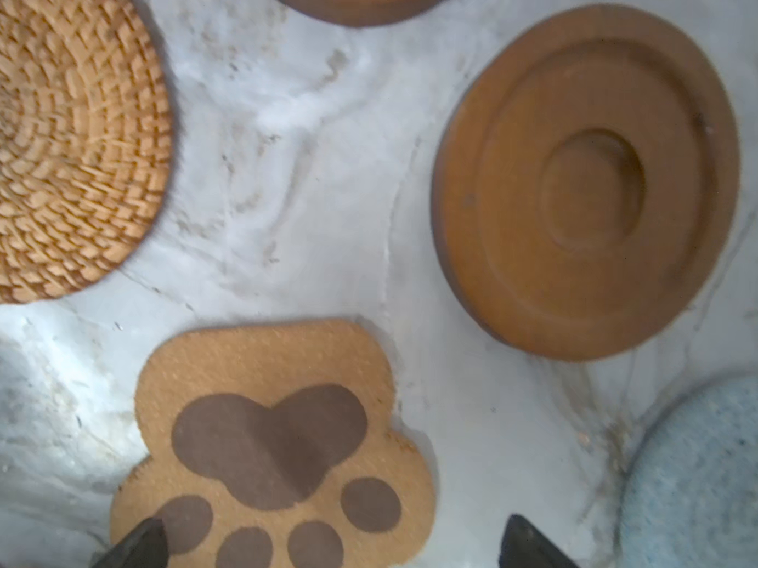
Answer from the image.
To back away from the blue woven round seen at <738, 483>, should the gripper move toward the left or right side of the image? left
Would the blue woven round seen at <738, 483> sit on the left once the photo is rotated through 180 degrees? yes
